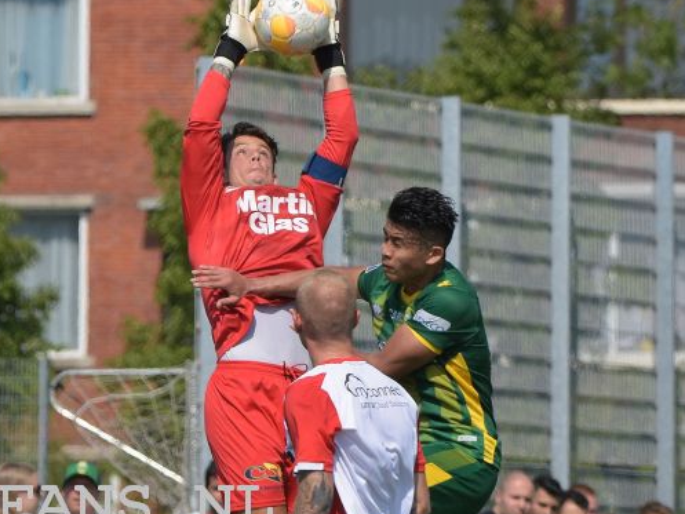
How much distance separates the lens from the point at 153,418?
65.1ft

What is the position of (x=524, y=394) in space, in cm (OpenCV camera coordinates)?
(135, 102, 1706)

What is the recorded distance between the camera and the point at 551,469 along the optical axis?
677 inches

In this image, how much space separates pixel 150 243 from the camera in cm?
3183

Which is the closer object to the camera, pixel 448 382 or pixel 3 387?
pixel 448 382

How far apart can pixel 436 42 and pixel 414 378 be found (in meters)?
21.8

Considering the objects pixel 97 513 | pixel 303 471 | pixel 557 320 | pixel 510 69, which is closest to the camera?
pixel 303 471

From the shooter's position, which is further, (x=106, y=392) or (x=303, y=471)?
(x=106, y=392)

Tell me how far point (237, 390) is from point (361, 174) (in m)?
5.75

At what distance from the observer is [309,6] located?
11137mm

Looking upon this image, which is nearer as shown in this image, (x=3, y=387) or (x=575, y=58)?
(x=3, y=387)

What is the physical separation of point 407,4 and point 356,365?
22824 mm

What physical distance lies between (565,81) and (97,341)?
7652mm

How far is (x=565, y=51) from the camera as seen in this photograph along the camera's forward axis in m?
28.7

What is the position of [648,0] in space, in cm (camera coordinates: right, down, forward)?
(387, -324, 2908)

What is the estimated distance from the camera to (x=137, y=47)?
105 feet

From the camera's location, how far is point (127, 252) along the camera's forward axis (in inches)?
1249

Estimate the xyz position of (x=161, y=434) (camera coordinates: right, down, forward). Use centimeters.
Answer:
(-154, 151, 1957)

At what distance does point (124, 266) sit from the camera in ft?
104

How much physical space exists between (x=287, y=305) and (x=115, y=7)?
70.9 feet

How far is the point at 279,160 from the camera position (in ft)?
50.6

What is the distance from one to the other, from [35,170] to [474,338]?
72.3 feet

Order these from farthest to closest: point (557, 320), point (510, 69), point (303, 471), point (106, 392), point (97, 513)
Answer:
point (510, 69), point (106, 392), point (557, 320), point (97, 513), point (303, 471)
